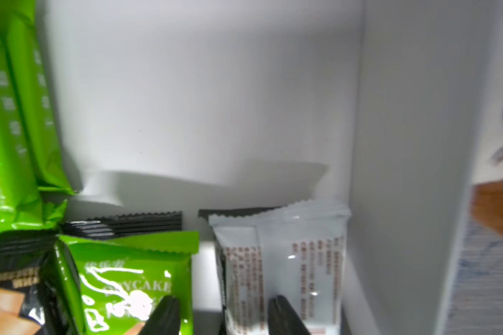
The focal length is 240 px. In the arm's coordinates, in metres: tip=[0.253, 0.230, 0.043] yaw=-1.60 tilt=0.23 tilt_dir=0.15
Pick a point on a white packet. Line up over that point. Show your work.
White packet: pixel (291, 265)
Where the gripper would land: (233, 301)
Error right in the image ≈ 0.023 m
Error up in the image ≈ 0.015 m
Image right, in the arm's axes = (cos(yaw), sin(yaw)) = (cos(-1.60), sin(-1.60)) = (-0.029, -1.000)
Image up, in the arm's axes = (-sin(yaw), cos(yaw)) = (1.000, -0.029)
Move = error right × image right + error up × image up = 0.023 × (-0.029, -1.000) + 0.015 × (1.000, -0.029) = (0.014, -0.023) m
New position = tip + move = (0.253, 0.230) + (0.014, -0.023) = (0.267, 0.207) m
Length of the move = √(0.014² + (-0.023)²) = 0.027 m
Lined up before moving (within 0.02 m)? 0.027 ≥ 0.02, so no
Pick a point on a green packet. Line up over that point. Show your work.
Green packet: pixel (126, 288)
Where the gripper would land: (233, 301)
Error right in the image ≈ -0.040 m
Error up in the image ≈ 0.008 m
Image right, in the arm's axes = (cos(yaw), sin(yaw)) = (cos(-1.60), sin(-1.60)) = (-0.029, -1.000)
Image up, in the arm's axes = (-sin(yaw), cos(yaw)) = (1.000, -0.029)
Move = error right × image right + error up × image up = -0.040 × (-0.029, -1.000) + 0.008 × (1.000, -0.029) = (0.009, 0.040) m
New position = tip + move = (0.253, 0.230) + (0.009, 0.040) = (0.262, 0.270) m
Length of the move = √(0.009² + 0.040²) = 0.041 m
Lined up before moving (within 0.02 m)? 0.041 ≥ 0.02, so no
